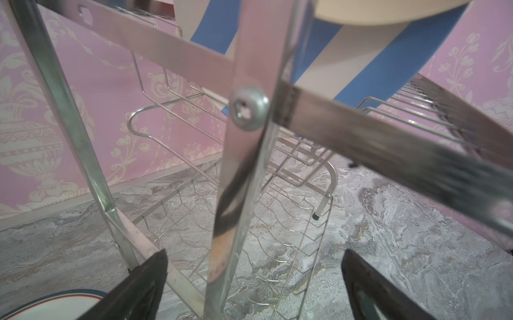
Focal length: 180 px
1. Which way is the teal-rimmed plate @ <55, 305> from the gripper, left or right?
Going by the photo, left.
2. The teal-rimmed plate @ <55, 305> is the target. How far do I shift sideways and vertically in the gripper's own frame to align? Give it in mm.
Move the gripper 251 millimetres to the left and 170 millimetres down.
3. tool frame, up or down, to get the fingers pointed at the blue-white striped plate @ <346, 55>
You'd move up.
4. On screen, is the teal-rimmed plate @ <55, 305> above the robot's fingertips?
No.
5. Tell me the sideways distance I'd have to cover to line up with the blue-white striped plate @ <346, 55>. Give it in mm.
Roughly 60 millimetres to the right.
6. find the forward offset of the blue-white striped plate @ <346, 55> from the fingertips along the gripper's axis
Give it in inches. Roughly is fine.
Roughly 3 inches.
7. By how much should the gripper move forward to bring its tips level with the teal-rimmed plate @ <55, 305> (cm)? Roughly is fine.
Roughly 6 centimetres ahead of the tips.
